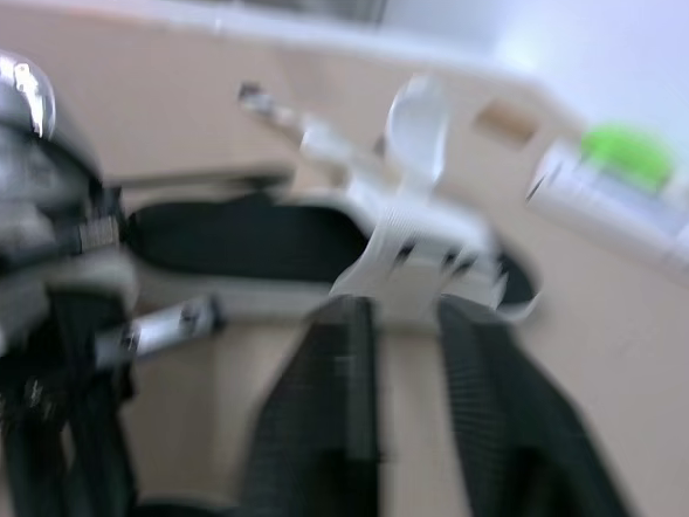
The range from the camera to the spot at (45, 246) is 153 mm.
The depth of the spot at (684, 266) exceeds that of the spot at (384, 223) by 218 mm.
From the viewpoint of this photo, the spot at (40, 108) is 170 mm away.
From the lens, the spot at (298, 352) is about 73 mm away.
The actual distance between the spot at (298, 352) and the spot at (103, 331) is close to 111 mm.
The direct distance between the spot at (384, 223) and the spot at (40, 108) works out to 146 mm.
